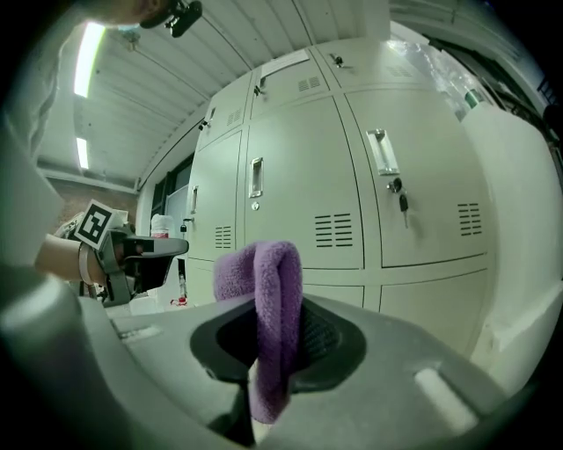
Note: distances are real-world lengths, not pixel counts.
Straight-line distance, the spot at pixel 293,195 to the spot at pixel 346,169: 0.122 m.
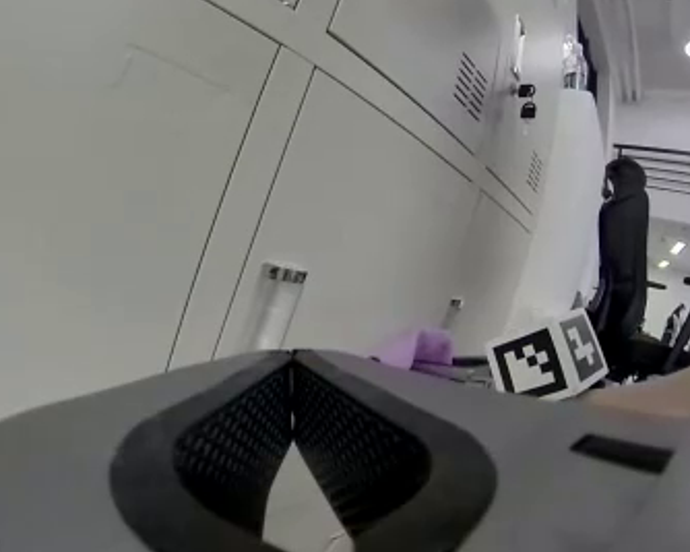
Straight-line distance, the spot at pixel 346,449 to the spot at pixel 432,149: 0.293 m.
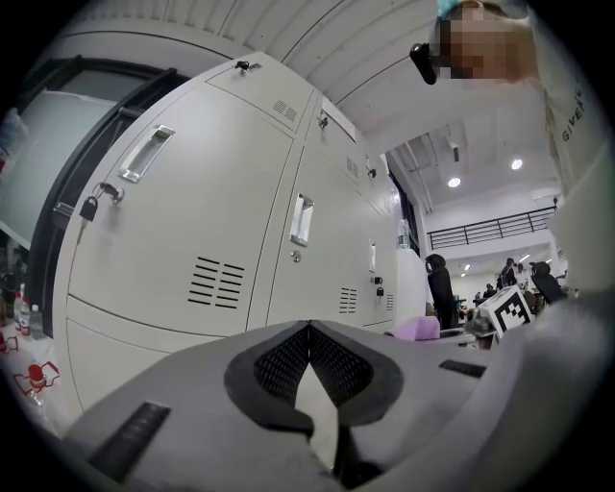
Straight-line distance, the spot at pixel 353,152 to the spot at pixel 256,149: 0.444 m.
